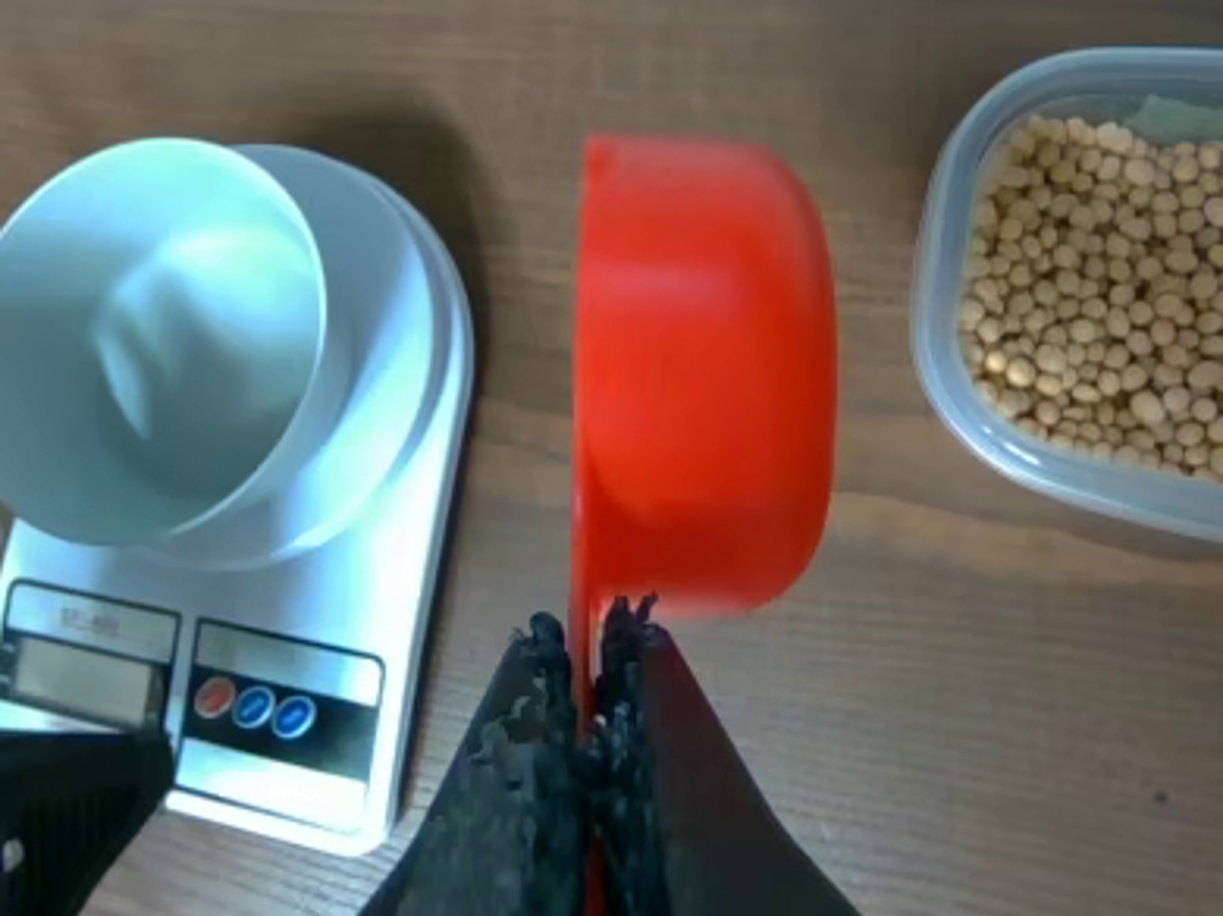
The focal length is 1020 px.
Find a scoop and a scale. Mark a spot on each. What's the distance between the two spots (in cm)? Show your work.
Scoop: at (707, 293), depth ≈ 10.4 cm
Scale: at (252, 654), depth ≈ 32.5 cm
Difference in the image plane ≈ 15.3 cm
Depth difference = 32.5 - 10.4 = 22.1 cm
Total distance = √(difference in the image plane² + depth difference²) = √(15.3² + 22.1²) = 26.9 cm
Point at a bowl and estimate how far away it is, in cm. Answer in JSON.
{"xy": [1193, 92], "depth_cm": 26.0}
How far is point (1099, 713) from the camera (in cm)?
29.1
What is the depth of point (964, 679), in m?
0.300
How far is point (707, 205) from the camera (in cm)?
11.0
